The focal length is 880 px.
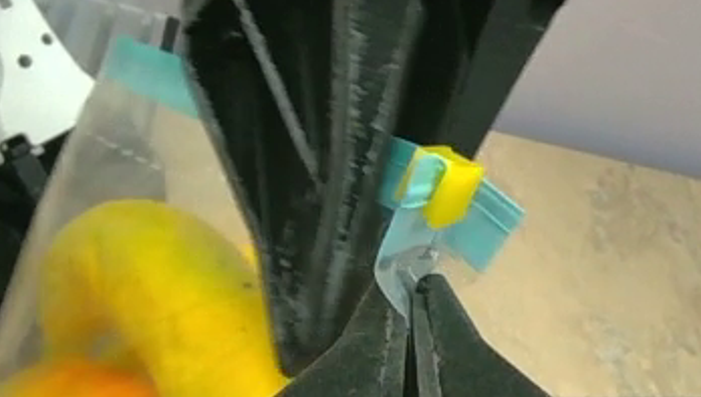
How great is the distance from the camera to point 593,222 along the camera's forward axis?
29.39 inches

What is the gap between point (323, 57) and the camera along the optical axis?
171 mm

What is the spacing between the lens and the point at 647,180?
0.814 m

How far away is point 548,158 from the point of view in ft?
2.577

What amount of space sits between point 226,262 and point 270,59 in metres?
0.061

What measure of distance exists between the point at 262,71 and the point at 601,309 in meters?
0.548

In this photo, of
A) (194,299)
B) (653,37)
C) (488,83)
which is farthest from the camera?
(653,37)

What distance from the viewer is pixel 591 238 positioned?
730 mm

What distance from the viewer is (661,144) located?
0.844 meters

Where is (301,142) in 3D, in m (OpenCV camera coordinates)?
(-0.009, -0.011, 0.169)

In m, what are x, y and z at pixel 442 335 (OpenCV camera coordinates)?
(0.011, 0.016, 0.103)

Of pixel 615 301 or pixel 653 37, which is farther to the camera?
pixel 653 37

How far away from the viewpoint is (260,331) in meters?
0.199

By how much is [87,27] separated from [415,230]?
59.2cm

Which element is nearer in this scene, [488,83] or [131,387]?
[488,83]

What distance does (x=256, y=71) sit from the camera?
0.621ft

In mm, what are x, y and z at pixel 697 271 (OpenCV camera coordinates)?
(304, 63, 749)

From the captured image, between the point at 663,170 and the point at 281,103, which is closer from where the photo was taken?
the point at 281,103

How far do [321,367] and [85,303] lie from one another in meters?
0.157

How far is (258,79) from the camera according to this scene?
18.9cm

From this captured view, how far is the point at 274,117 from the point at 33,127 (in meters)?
0.264

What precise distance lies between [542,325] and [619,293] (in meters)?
0.091

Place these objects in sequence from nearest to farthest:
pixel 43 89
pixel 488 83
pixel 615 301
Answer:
pixel 488 83 → pixel 43 89 → pixel 615 301
